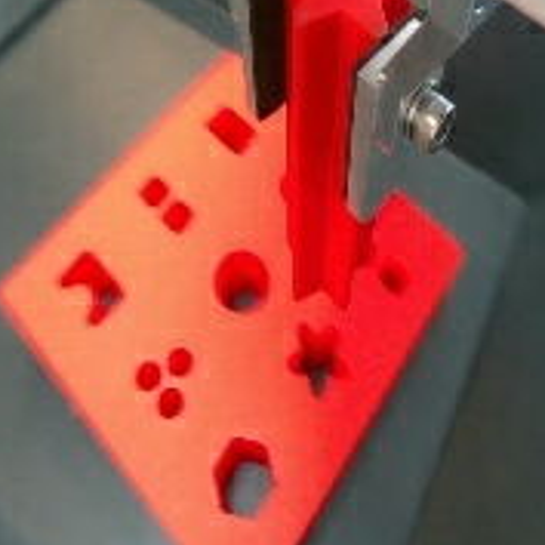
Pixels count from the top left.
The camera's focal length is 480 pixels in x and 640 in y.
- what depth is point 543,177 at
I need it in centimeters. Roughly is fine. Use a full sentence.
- In camera coordinates, point 543,177 has a depth of 39 centimeters.
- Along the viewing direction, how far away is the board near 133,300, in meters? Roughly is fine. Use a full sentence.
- The z-distance from the camera to the board near 133,300 is 0.33 meters.
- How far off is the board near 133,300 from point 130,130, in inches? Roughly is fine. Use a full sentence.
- From point 130,130 to the board near 133,300 it is 6 inches.
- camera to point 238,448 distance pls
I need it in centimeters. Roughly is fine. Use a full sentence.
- The camera is separated from point 238,448 by 31 centimeters.
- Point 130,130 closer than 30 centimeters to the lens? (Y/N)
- N
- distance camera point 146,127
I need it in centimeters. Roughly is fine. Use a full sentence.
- The range from the camera to point 146,127 is 45 centimeters.
